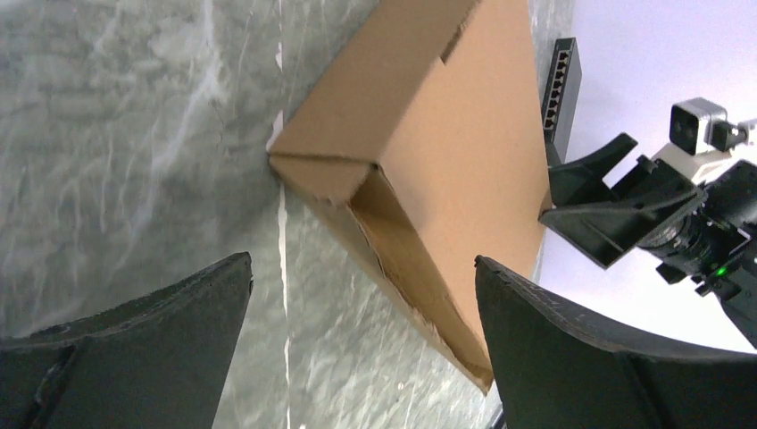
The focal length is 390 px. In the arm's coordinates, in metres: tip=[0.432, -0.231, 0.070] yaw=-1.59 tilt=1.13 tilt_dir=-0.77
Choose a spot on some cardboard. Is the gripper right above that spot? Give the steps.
Cardboard: pixel (408, 155)
Where the gripper would land: (266, 242)
Offset right in the image ~ 0.018 m
Offset up in the image ~ 0.040 m
Image right, in the arm's axes = (cos(yaw), sin(yaw)) = (cos(-1.59), sin(-1.59)) = (-0.019, -1.000)
Image up, in the arm's axes = (-sin(yaw), cos(yaw)) = (1.000, -0.019)
Move = offset right * image right + offset up * image up = 0.018 * (-0.019, -1.000) + 0.040 * (1.000, -0.019) = (0.040, -0.019) m
New position = tip + move = (0.432, -0.231) + (0.040, -0.019) = (0.472, -0.250) m
Length of the move = sqrt(0.040**2 + (-0.019)**2) = 0.044 m
Lined up (within 0.02 m)? 0.044 >= 0.02, so no
